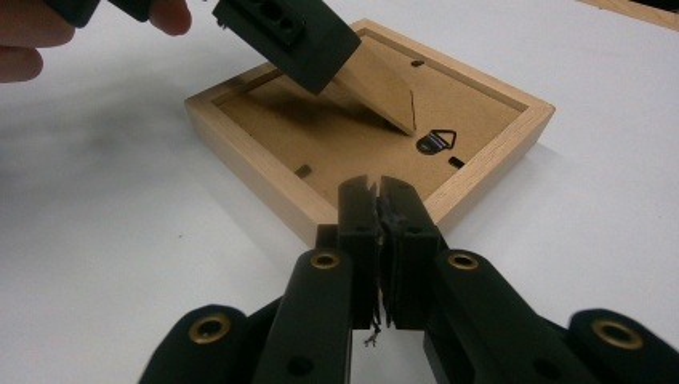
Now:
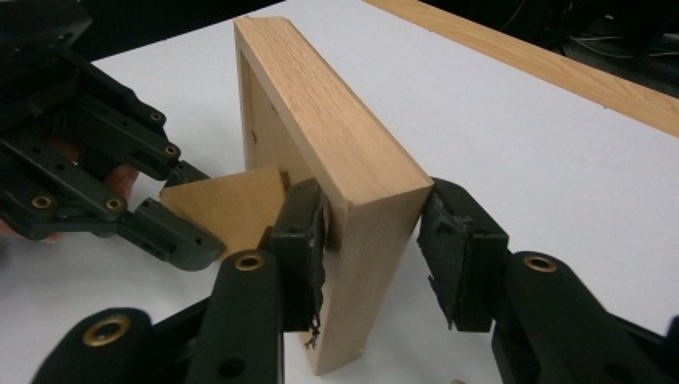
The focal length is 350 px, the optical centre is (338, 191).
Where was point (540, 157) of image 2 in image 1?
[546, 50]
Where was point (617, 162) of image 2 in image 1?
[622, 51]
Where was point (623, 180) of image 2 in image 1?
[632, 65]
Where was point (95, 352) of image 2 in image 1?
on the gripper
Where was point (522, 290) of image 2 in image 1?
on the gripper
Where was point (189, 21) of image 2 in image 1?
out of view
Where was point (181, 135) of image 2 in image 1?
[146, 40]
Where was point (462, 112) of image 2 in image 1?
[458, 15]
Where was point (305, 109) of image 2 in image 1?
out of view
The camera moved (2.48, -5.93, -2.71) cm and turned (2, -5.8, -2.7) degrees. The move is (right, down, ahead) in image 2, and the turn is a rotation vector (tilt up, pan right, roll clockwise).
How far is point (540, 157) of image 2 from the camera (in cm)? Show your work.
In image 1: (546, 50)
Lens distortion: small
Corrected for the turn = (546, 50) rotated by (-2, 5.8, 2.7) degrees = (601, 66)
Shift in y = 66 − 157 = -91 px
Pixels from centre = 66 − 191 = -125 px
Depth = (focal length × move down − pixels from centre × move ahead) ÷ shift = (350 × (-5.93) − (-125) × (-2.71)) ÷ (-91) = (-2075.5 − 338.75) ÷ (-91) = -2414.25 ÷ (-91) = 26.5 cm
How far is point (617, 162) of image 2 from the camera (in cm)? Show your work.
In image 1: (622, 51)
Lens distortion: small
Corrected for the turn = (622, 51) rotated by (-2, 5.8, 2.7) degrees = (689, 68)
Shift in y = 68 − 162 = -94 px
Pixels from centre = 68 − 191 = -123 px
Depth = (focal length × move down − pixels from centre × move ahead) ÷ shift = (350 × (-5.93) − (-123) × (-2.71)) ÷ (-94) = (-2075.5 − 333.33) ÷ (-94) = -2408.83 ÷ (-94) = 25.6 cm
